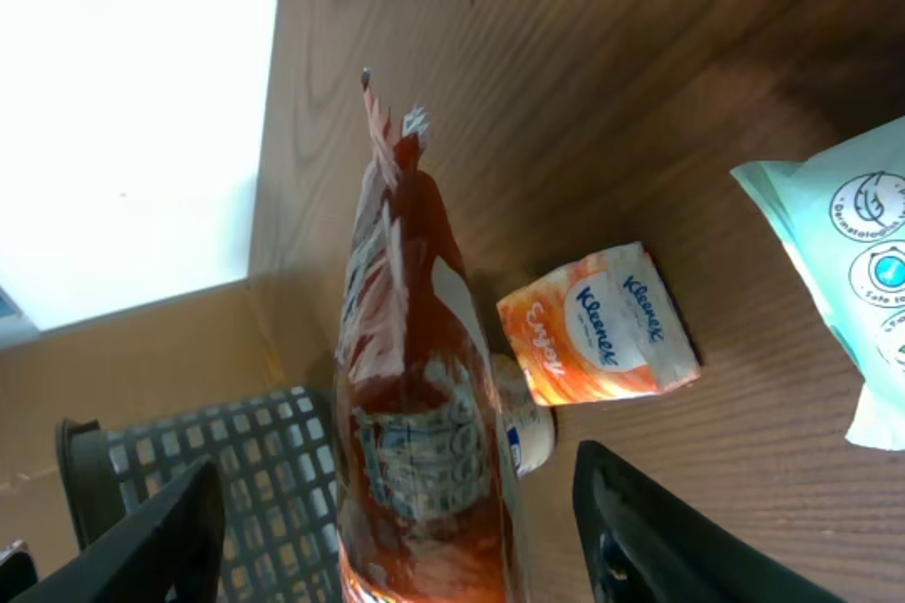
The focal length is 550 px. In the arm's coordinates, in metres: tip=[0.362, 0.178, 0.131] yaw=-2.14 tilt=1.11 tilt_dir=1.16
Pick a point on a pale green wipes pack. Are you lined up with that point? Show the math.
Pale green wipes pack: at (840, 201)
Spot straight below the gripper: (845, 305)
Error right in the picture ≈ 0.000 m
Error up in the picture ≈ 0.036 m
Picture right, in the arm's axes = (cos(yaw), sin(yaw)) = (cos(-2.14), sin(-2.14)) = (-0.539, -0.842)
Picture up, in the arm's axes = (-sin(yaw), cos(yaw)) = (0.842, -0.539)
Move = error right · picture right + error up · picture up = 0.000 · (-0.539, -0.842) + 0.036 · (0.842, -0.539) = (0.030, -0.019) m
New position = tip + move = (0.362, 0.178) + (0.030, -0.019) = (0.392, 0.159) m
Length of the move = √(0.030² + (-0.019)²) = 0.036 m
Lined up (within 0.02 m)? 0.036 ≥ 0.02, so no
